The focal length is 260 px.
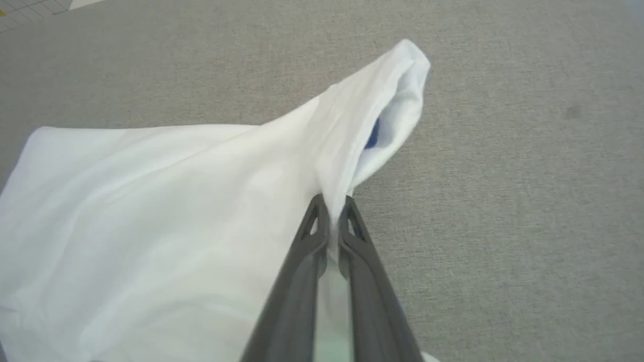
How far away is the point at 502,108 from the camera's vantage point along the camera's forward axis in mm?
184

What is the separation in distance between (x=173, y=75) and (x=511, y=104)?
0.897 feet

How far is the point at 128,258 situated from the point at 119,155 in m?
0.075

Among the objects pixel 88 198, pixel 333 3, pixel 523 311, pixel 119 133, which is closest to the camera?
pixel 523 311

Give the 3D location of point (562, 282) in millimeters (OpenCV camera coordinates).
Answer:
(143, 61, 148)

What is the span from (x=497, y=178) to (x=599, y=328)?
0.332 ft

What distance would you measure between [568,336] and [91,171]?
0.327m

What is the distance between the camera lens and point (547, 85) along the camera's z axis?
0.619ft

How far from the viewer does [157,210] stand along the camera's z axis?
6.81 inches

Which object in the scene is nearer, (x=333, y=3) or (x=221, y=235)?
(x=221, y=235)

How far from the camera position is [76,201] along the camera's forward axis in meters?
0.180

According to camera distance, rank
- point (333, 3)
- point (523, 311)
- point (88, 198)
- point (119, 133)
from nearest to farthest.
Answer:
point (523, 311) → point (88, 198) → point (119, 133) → point (333, 3)

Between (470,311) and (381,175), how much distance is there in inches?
3.80

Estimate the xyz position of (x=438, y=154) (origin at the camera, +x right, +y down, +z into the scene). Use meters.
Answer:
(0.080, -0.018, 0.177)

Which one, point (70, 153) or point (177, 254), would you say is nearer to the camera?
point (177, 254)

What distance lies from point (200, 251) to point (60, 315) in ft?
0.340

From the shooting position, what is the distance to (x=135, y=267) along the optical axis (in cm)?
16.6

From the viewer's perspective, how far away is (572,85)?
18.8cm

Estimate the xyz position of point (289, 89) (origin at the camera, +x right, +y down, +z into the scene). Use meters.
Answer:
(-0.025, -0.072, 0.202)

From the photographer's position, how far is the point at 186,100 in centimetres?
21.1

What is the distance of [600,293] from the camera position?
14.3cm

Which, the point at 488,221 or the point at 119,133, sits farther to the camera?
the point at 119,133

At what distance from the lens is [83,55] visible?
24.9 centimetres
